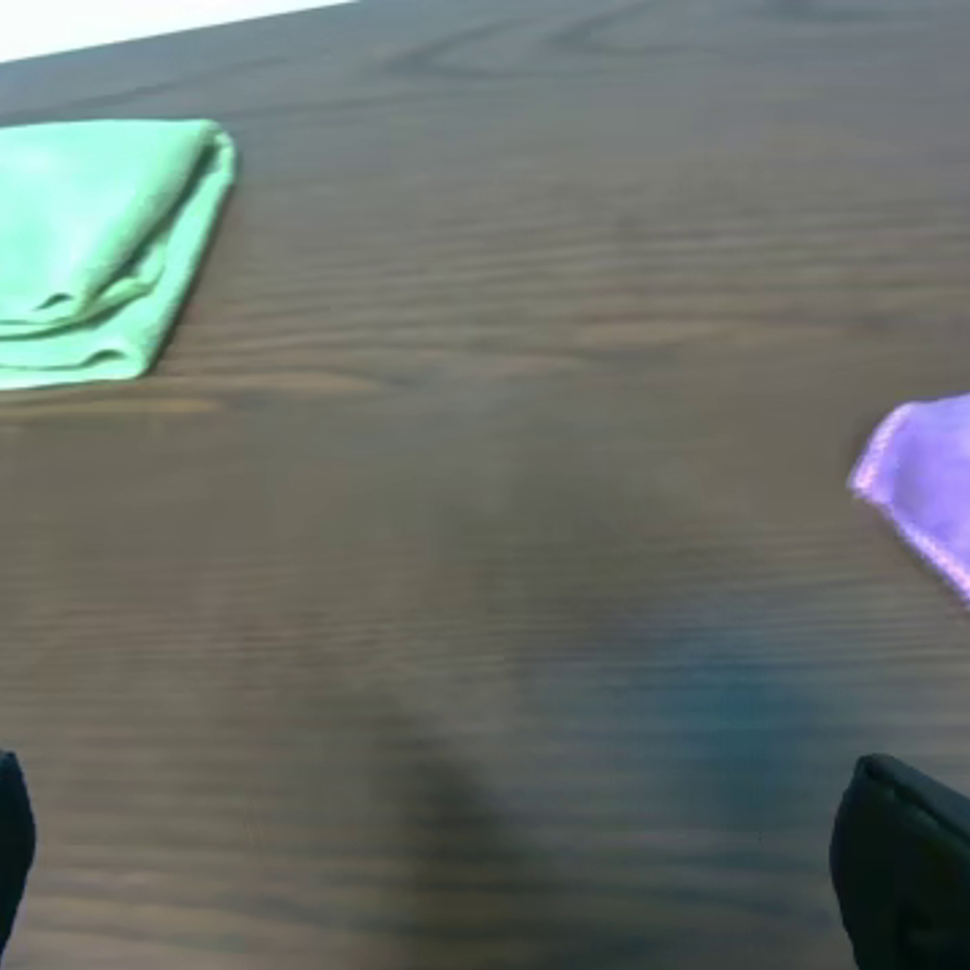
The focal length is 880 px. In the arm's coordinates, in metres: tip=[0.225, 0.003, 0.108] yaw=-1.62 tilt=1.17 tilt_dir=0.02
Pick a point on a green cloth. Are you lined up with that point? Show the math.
Green cloth: at (33, 253)
Spot straight below the gripper: below the image
Error right in the image: about -0.174 m
Error up in the image: about 0.266 m
Image right, in the arm's axes = (cos(yaw), sin(yaw)) = (cos(-1.62), sin(-1.62)) = (-0.049, -0.999)
Image up, in the arm's axes = (-sin(yaw), cos(yaw)) = (0.999, -0.049)
Move = error right * image right + error up * image up = -0.174 * (-0.049, -0.999) + 0.266 * (0.999, -0.049) = (0.274, 0.161) m
New position = tip + move = (0.225, 0.003) + (0.274, 0.161) = (0.499, 0.164) m
Distance to move = sqrt(0.274^2 + 0.161^2) = 0.318 m
Lined up (within 0.02 m)? 0.318 >= 0.02, so no
